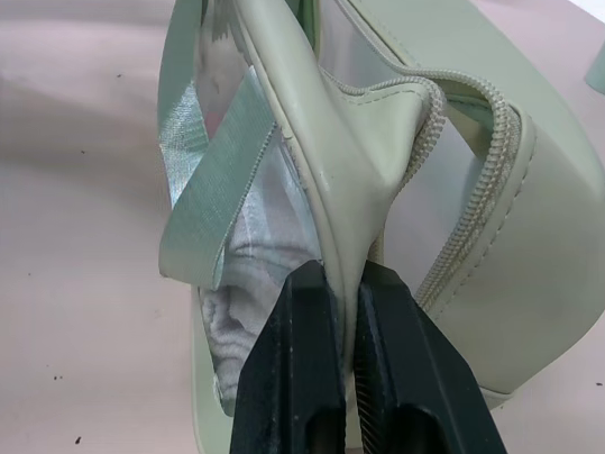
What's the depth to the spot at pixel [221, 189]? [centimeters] 12.0 centimetres
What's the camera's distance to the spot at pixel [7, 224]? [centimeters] 23.1 centimetres
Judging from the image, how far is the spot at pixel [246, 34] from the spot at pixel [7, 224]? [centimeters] 19.8 centimetres
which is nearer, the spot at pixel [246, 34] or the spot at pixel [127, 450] The spot at pixel [246, 34]
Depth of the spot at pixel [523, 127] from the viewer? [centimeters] 8.5 centimetres
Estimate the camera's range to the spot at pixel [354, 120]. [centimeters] 9.4 centimetres
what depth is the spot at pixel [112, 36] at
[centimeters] 37.6 centimetres
